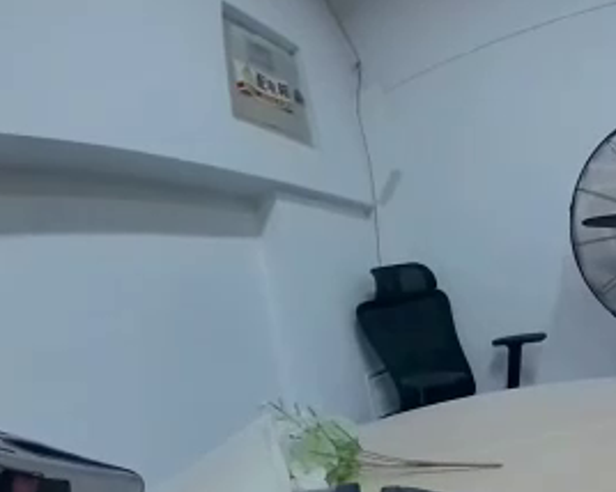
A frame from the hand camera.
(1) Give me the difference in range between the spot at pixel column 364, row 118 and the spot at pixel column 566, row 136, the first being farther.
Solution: 66.3cm.
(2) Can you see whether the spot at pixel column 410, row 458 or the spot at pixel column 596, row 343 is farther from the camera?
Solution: The spot at pixel column 596, row 343.
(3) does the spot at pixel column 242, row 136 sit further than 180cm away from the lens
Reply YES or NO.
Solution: NO.
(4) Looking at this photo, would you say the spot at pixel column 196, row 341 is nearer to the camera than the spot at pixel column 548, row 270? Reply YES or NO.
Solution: YES.
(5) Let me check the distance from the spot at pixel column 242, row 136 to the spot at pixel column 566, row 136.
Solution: 140.0cm.
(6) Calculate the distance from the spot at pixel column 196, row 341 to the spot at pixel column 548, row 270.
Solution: 149.0cm.
